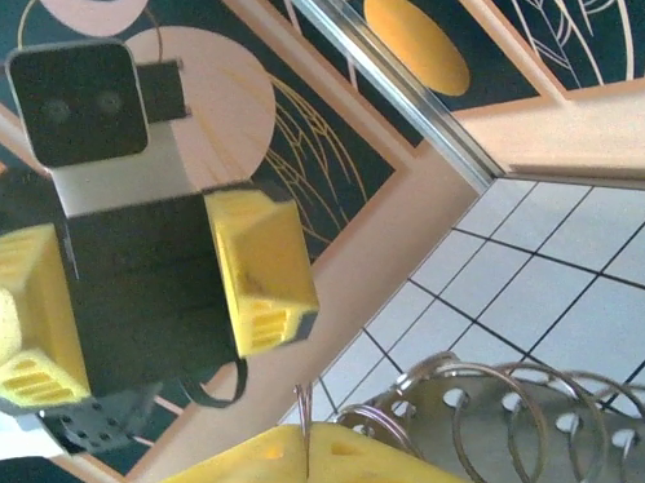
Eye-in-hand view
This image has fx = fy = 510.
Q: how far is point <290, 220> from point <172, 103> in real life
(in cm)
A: Approximately 8.0 centimetres
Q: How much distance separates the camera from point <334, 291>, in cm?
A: Approximately 81.7 centimetres
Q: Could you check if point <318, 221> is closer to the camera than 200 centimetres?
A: Yep
